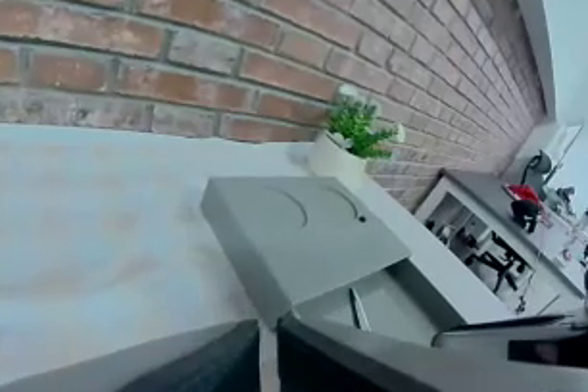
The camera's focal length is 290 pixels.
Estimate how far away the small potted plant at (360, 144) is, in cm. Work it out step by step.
Actual span ≈ 12.7 cm
Edges: (327, 128), (386, 156)
Span in pixels = √((386 − 327)² + (156 − 128)²) = 65 px
Distance = focal length × actual span / span in pixels = 290 × 12.7 / 65 = 56.7 cm
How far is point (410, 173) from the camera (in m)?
1.071
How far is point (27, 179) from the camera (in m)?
0.277
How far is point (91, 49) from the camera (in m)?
0.330
